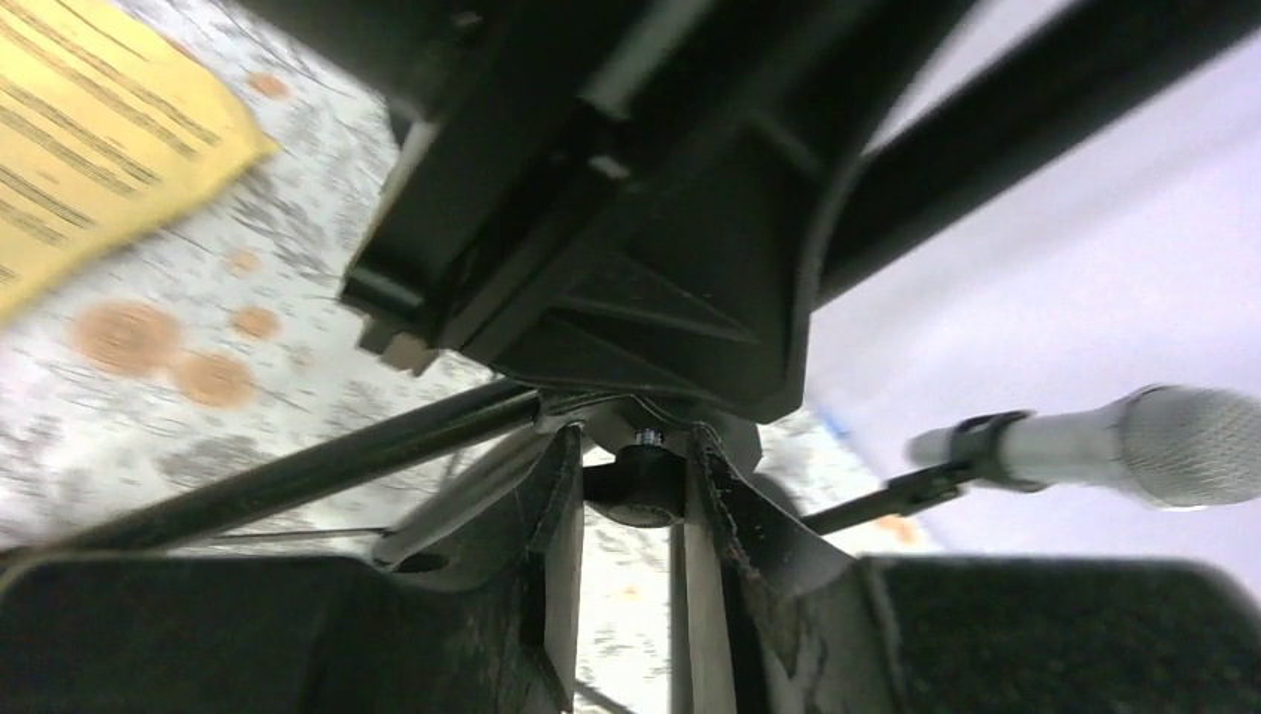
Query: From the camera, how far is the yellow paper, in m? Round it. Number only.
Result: 0.33
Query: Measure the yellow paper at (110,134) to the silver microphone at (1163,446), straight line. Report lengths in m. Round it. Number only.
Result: 0.51
